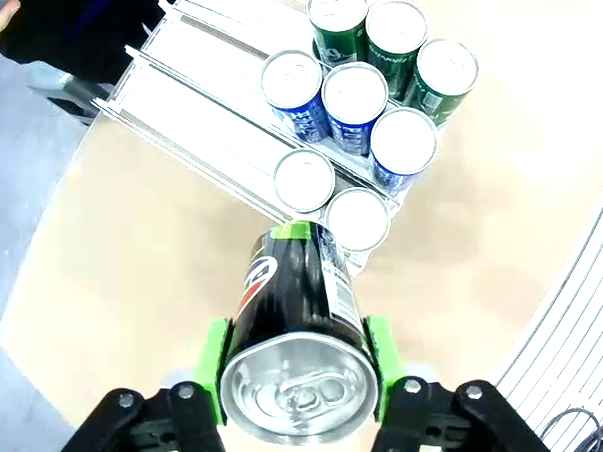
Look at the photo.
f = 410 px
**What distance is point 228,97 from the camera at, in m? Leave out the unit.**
0.458

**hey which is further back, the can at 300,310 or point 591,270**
point 591,270

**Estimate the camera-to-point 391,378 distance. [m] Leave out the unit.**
0.112

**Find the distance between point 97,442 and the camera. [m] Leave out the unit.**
0.081

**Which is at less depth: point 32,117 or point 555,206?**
point 555,206

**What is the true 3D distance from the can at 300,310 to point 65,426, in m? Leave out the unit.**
1.922

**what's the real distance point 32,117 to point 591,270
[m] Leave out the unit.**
2.016

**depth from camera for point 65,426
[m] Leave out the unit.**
1.463

